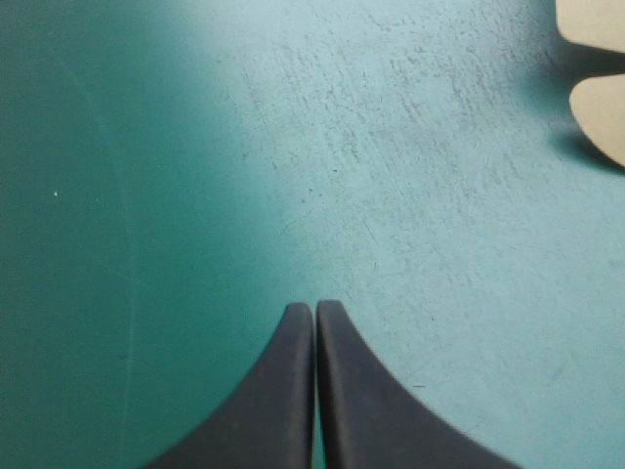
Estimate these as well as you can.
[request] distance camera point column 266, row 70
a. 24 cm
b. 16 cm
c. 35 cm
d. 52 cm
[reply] d.
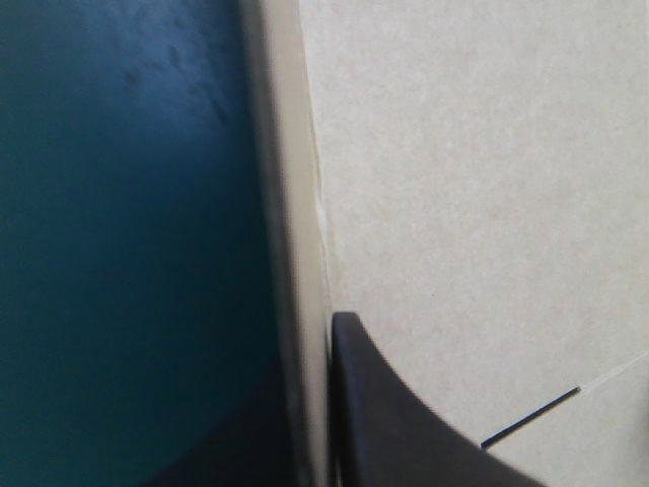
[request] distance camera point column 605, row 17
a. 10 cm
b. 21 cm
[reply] b.
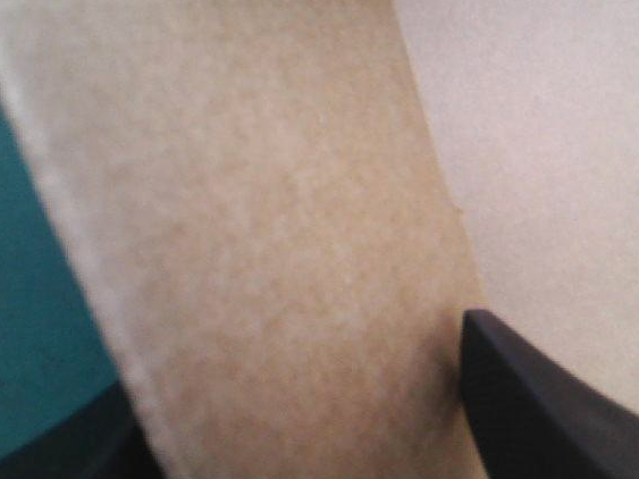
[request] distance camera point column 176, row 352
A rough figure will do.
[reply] 7 cm
